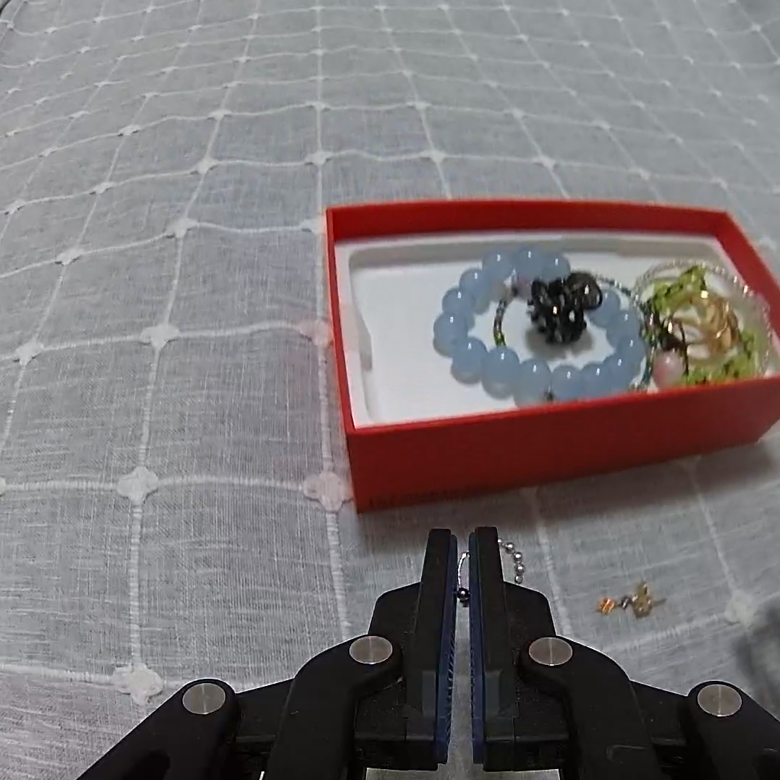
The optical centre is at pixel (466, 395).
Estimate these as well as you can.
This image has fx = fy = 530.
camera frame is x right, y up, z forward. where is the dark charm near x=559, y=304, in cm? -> 3.1, 3.1, 17.6
